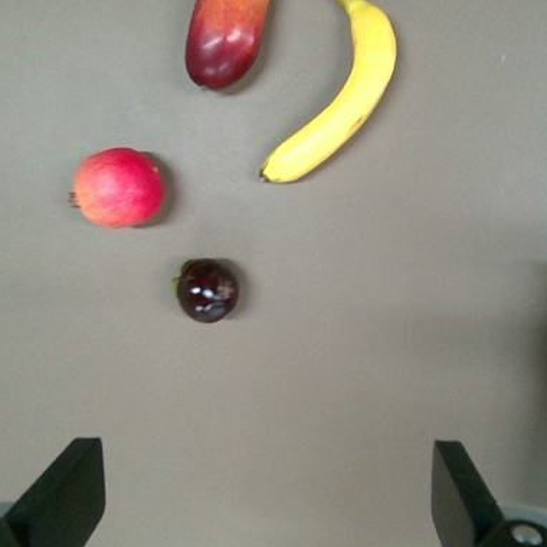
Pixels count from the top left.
Own-frame vertical gripper shift toward the pinkish-red round fruit at (117, 193): Up
TCP approach offset of the small dark fruit at (206, 281): 35.4 cm
measured fingertip distance to the banana: 37.8 cm
